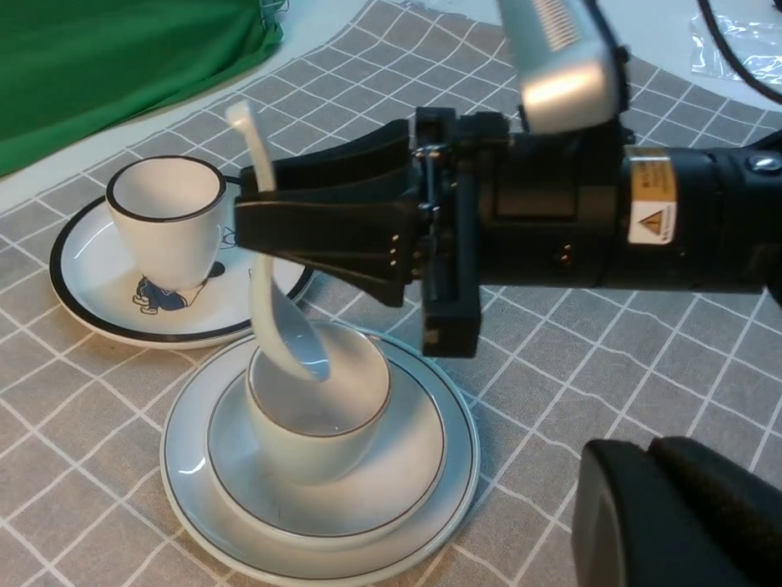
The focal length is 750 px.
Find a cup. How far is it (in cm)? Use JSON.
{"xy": [168, 189], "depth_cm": 52.1}
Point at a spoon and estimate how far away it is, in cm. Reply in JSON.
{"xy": [287, 337], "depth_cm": 34.6}
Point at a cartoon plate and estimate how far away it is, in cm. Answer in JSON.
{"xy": [146, 316], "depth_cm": 52.0}
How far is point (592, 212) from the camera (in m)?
0.276
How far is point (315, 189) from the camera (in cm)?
28.5
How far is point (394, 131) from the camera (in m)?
0.304
